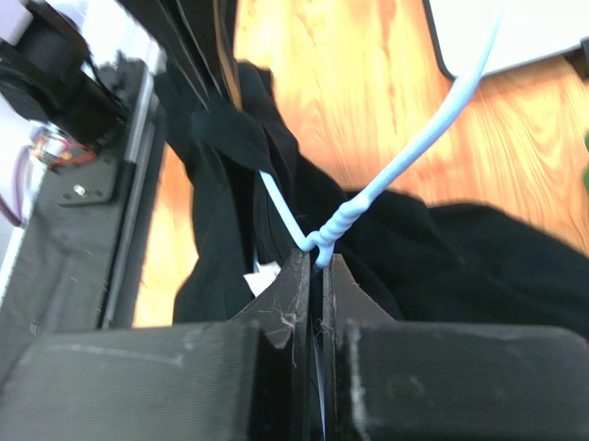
Which of these is closer to the viewer: the spot at pixel 15,349 or the spot at pixel 542,214?
the spot at pixel 542,214
Distance between the spot at pixel 157,319 and the spot at pixel 56,369 please
0.365 metres
What is the direct line distance between the spot at pixel 567,82 and the spot at pixel 15,349?
0.583 metres
Please tell me the depth of the spot at pixel 535,195 as seen from the camera.
0.319 metres
For this image, determine the depth of the spot at pixel 386,285.
0.285 metres
Is it the spot at pixel 157,319 or the spot at pixel 56,369 that's closer to the camera?
the spot at pixel 56,369
The spot at pixel 567,82 is how far from the camera?
0.350 metres
